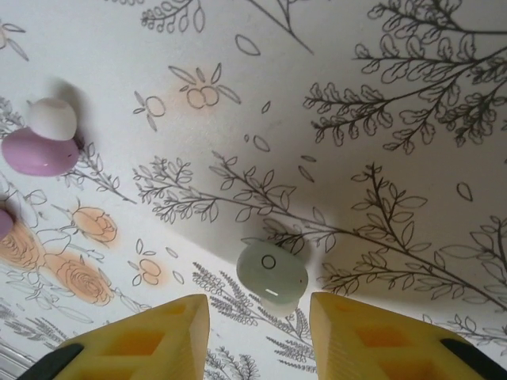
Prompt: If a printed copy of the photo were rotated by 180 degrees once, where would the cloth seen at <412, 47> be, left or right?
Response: left

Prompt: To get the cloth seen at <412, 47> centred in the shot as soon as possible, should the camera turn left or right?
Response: right

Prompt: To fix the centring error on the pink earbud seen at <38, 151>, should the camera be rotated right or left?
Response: left

